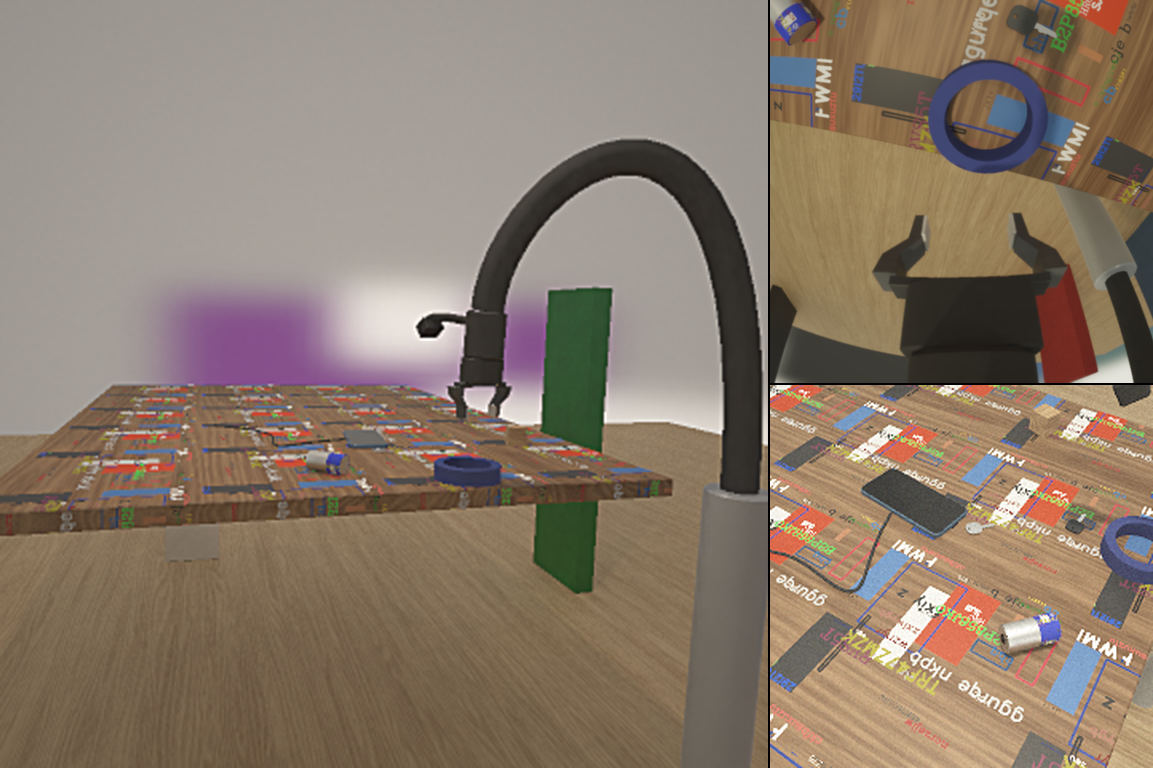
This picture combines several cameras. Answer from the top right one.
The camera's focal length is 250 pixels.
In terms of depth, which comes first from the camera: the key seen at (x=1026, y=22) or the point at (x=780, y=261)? The key seen at (x=1026, y=22).
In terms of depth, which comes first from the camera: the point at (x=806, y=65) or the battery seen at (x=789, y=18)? The battery seen at (x=789, y=18).
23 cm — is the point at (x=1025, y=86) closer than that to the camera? Yes.
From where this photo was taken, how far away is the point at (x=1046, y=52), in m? 0.181 m.
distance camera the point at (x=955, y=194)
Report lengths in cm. 126.5 cm.
